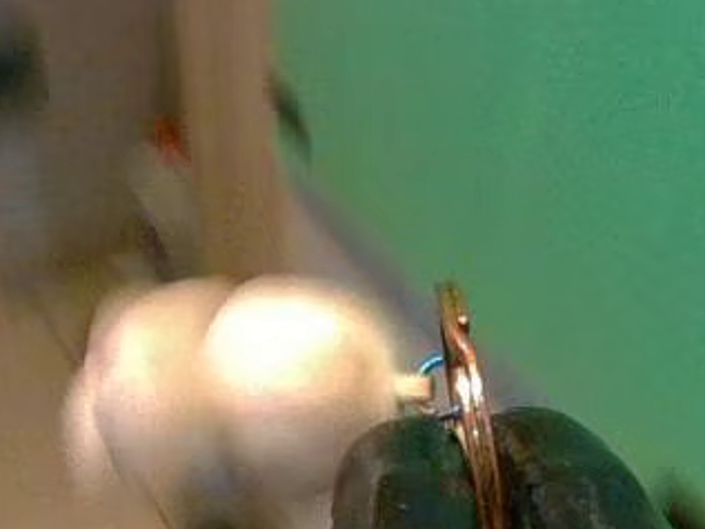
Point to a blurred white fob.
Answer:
[239,381]

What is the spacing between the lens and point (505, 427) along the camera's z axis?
0.086m

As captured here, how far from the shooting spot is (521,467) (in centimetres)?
7.6

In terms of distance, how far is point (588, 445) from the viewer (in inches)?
3.14

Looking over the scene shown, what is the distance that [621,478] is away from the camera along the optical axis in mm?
74

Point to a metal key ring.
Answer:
(461, 363)

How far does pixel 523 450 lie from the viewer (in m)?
0.079

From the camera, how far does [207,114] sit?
93.8 cm

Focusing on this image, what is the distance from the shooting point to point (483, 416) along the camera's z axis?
0.090 metres

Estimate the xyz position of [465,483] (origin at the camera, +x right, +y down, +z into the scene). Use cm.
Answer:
(1.0, 1.9, 7.7)

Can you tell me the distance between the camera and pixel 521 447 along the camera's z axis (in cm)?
7.9
